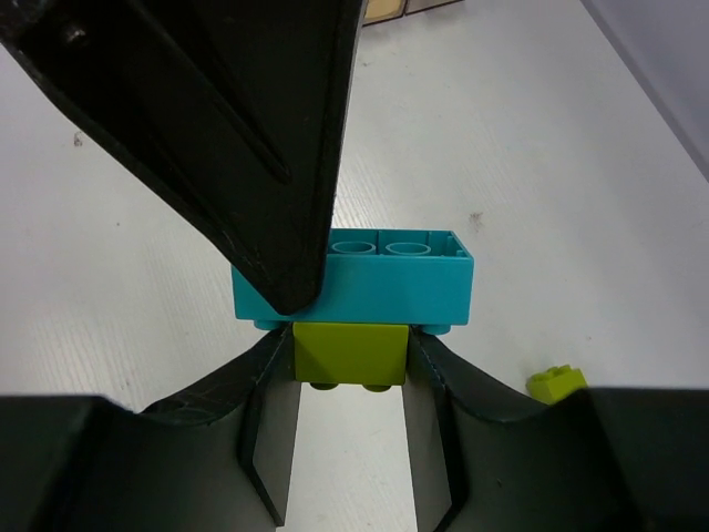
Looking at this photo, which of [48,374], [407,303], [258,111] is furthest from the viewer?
[48,374]

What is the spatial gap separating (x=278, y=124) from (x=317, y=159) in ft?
0.035

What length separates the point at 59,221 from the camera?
34.9 cm

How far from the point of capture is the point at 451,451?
0.226 feet

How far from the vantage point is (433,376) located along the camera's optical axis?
9.0 centimetres

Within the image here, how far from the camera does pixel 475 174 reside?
0.410m

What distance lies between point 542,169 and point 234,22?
1.322 feet

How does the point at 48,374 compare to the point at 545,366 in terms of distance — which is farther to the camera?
the point at 545,366

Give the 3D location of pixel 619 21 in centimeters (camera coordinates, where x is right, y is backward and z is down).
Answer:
(31.4, -50.2, -28.2)

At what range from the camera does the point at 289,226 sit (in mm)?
103

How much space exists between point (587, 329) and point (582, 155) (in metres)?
0.177

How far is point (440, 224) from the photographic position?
38.9 cm

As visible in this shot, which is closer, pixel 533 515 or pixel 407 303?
pixel 533 515

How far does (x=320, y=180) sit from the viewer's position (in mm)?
97

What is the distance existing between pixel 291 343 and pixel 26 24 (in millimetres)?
88

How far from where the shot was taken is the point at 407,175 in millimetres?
400

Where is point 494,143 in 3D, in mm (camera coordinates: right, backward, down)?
(140, -424, -117)

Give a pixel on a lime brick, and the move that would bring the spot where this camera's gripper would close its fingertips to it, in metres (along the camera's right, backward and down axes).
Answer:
(350, 354), offset (0.000, 0.026, 0.005)
